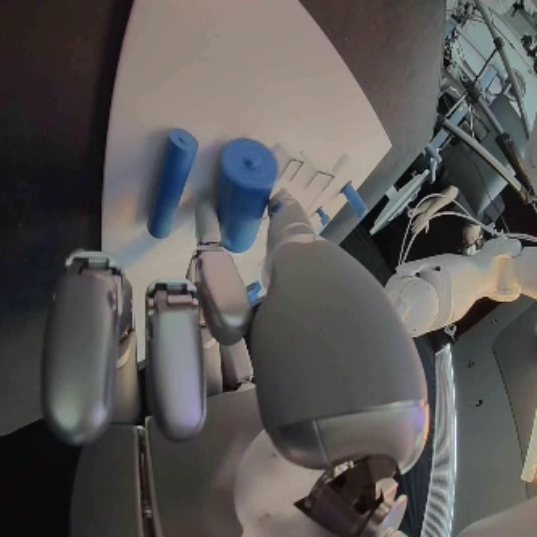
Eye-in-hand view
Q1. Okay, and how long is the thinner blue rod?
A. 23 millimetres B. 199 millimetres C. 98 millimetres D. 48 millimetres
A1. D

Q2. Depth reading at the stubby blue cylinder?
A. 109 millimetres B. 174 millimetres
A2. A

